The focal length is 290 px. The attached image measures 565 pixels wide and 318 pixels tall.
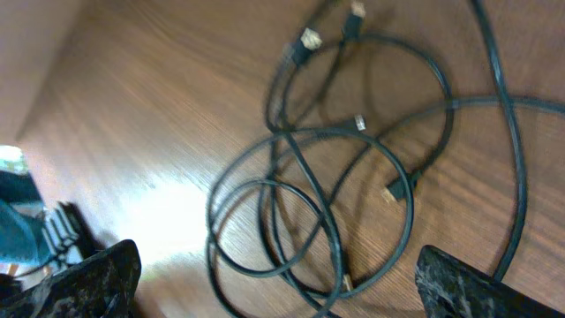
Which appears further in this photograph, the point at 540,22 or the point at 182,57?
the point at 182,57

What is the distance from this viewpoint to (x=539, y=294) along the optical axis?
182 millimetres

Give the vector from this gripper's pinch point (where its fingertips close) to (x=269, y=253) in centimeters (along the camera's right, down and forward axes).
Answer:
(-1.0, 6.0, 18.8)

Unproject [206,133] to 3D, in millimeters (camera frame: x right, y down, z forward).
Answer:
(-94, -30, 366)

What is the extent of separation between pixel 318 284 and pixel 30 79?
78.6 cm

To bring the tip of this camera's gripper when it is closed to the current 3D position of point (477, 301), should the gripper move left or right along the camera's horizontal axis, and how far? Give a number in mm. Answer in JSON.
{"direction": "right", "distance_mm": 47}

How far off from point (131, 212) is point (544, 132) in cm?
45.9

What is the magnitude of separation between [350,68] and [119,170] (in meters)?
0.375

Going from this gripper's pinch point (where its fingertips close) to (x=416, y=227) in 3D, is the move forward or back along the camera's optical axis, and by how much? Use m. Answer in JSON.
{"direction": "forward", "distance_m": 0.130}

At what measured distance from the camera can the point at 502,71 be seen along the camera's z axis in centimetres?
21.8

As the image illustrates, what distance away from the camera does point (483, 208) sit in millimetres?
206

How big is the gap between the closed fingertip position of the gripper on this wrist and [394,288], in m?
0.171

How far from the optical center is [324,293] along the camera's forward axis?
0.247 m

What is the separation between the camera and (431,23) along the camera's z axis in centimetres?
25.3

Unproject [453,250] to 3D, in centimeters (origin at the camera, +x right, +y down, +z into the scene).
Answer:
(12.7, 6.8, 20.9)

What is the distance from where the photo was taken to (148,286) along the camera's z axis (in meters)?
0.361

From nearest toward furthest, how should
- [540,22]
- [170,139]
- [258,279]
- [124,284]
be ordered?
1. [124,284]
2. [540,22]
3. [258,279]
4. [170,139]

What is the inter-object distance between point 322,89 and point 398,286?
0.191 meters

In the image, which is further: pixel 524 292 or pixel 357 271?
pixel 357 271

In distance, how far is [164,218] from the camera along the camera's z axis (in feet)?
1.218

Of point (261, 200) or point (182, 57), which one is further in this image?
point (182, 57)

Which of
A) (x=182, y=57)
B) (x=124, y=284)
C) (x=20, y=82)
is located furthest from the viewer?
(x=20, y=82)

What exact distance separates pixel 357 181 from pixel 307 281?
101mm

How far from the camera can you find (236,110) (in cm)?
34.7

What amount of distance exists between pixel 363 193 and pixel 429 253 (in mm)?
165

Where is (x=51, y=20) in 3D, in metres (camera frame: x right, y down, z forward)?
(-0.506, -0.303, 0.628)

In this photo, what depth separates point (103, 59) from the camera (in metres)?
0.551
